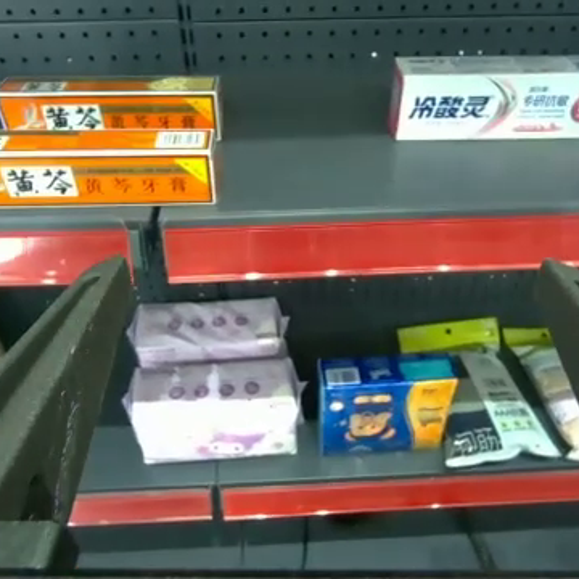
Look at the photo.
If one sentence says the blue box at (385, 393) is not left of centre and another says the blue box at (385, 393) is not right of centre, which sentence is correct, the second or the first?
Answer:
The first
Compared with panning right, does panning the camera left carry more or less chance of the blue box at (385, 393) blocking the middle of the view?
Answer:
Less
